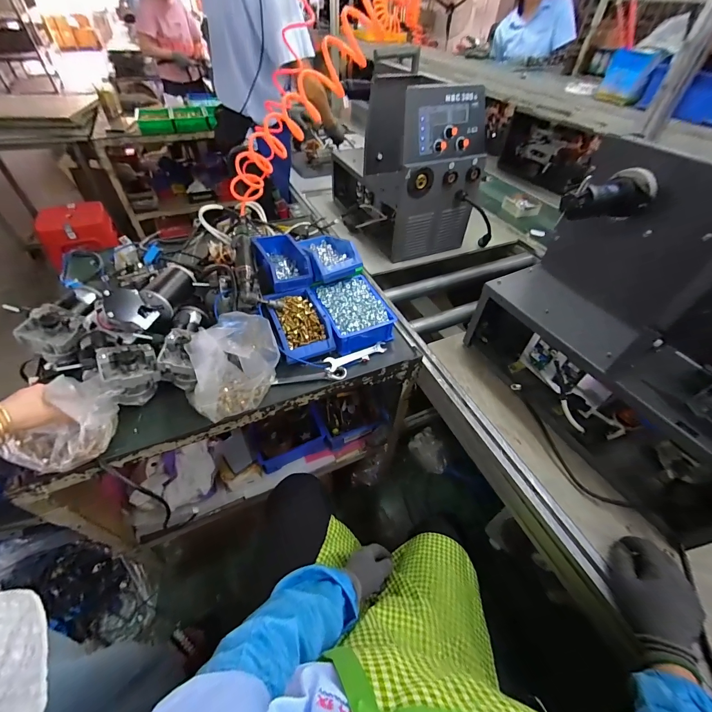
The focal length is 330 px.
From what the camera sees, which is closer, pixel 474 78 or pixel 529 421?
pixel 529 421

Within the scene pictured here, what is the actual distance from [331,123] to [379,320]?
1190 millimetres

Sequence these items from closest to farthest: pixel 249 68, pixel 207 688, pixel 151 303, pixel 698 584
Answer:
pixel 207 688 → pixel 698 584 → pixel 151 303 → pixel 249 68

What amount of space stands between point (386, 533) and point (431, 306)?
88.5cm

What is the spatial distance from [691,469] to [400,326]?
0.582m

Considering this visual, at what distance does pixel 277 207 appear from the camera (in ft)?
4.211

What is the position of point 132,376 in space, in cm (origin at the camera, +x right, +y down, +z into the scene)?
(-40.4, 3.7, 59.0)

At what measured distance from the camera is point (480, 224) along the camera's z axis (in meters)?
1.032

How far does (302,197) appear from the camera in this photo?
1397 mm

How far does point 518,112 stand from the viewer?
5.267 feet

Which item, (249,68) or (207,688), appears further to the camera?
(249,68)

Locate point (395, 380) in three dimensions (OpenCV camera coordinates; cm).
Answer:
(12.6, 7.9, 104.2)

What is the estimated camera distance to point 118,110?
2.056 metres

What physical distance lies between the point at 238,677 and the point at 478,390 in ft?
1.986

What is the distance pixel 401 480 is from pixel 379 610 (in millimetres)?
788

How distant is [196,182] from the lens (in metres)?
2.291

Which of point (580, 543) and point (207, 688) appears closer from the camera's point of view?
point (207, 688)

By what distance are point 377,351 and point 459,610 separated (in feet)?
1.653

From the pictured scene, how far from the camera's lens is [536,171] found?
5.112 feet

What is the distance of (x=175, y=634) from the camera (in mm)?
934

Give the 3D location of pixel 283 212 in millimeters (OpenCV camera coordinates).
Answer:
(-289, -571, 1300)

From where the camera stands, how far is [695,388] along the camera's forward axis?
0.483m

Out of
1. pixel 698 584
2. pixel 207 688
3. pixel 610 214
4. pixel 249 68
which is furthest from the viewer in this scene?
pixel 249 68
